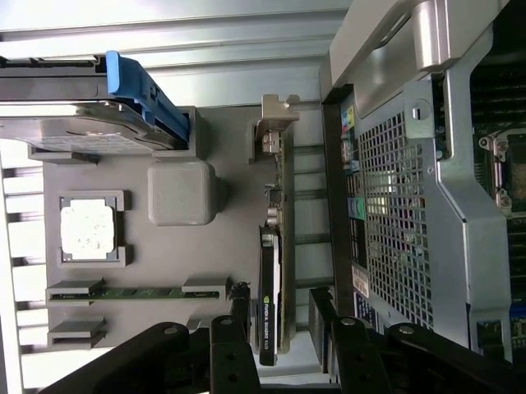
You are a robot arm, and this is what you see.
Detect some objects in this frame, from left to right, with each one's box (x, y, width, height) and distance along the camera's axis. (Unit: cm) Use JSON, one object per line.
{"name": "hard drive", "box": [0, 100, 178, 55], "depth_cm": 16.2}
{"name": "gray foam tray", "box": [44, 107, 231, 240], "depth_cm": 28.4}

